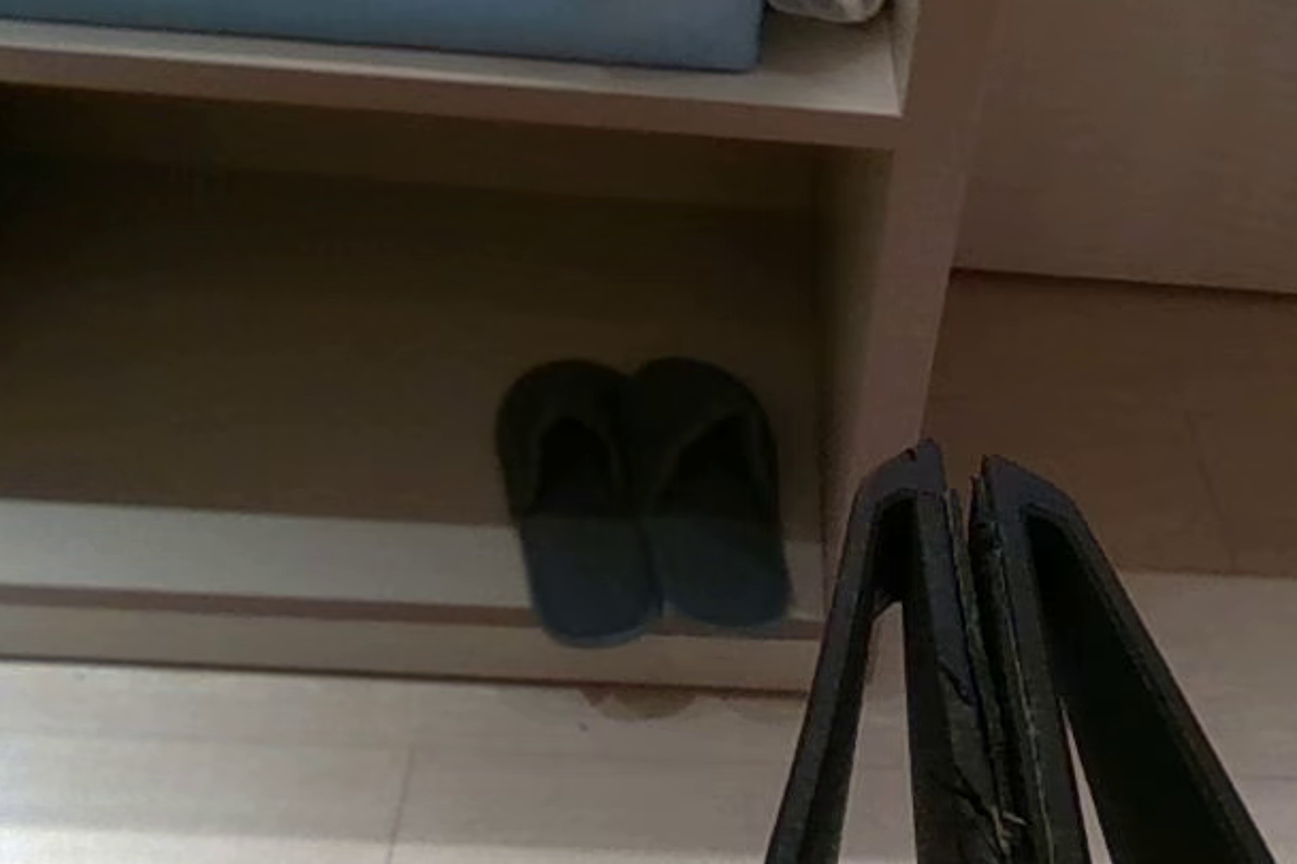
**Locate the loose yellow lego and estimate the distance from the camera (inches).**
not found

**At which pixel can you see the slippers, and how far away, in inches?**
[658, 500], 35.9 inches

